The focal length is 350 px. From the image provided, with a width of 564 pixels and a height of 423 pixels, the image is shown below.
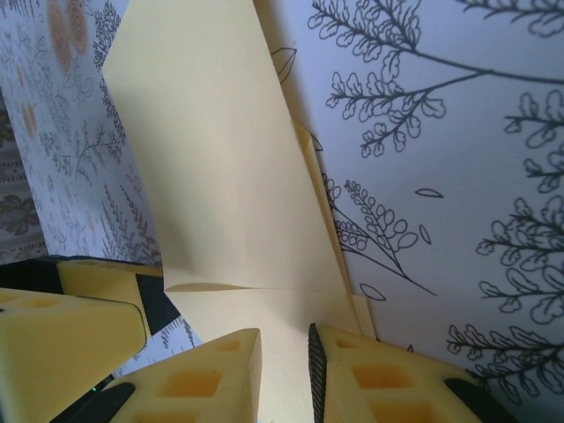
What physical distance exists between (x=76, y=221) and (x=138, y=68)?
0.230m

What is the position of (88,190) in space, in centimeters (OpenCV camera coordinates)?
(-14.1, -1.5, 24.6)

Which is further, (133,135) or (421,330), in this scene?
(133,135)

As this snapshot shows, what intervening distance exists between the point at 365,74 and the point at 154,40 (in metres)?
0.085

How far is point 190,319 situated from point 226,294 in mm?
35

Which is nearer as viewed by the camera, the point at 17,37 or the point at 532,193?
the point at 532,193

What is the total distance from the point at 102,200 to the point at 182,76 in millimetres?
149

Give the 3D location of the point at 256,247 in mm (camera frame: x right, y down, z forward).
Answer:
(-9, 11, 103)

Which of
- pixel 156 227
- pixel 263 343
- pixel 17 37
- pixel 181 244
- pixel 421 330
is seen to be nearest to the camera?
pixel 421 330

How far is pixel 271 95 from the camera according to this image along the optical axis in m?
0.084

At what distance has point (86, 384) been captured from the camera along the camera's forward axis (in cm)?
9.7

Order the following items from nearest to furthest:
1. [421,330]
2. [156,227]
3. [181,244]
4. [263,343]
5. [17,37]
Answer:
[421,330]
[263,343]
[181,244]
[156,227]
[17,37]

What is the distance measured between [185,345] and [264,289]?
95 millimetres

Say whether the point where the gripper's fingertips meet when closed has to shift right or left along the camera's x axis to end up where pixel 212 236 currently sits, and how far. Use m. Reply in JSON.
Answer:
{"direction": "left", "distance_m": 0.026}

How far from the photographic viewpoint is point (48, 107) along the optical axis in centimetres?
27.7

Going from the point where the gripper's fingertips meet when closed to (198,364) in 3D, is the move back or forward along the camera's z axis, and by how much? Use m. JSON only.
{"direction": "back", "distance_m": 0.023}

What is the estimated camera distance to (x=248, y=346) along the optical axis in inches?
3.01

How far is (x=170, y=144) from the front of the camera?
12.8 centimetres

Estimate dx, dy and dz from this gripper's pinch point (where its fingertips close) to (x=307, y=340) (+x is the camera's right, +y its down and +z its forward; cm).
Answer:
(0.5, 0.1, 0.4)

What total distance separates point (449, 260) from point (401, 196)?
0.57 inches

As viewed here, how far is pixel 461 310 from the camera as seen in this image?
63 mm

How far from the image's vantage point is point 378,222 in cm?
7.2

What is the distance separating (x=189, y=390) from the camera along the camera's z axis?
0.227ft

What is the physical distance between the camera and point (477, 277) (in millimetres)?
60

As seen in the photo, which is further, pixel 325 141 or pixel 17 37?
pixel 17 37

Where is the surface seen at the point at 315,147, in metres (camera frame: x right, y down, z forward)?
(0.007, -0.015, 0.079)

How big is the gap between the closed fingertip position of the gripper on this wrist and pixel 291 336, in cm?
0.9
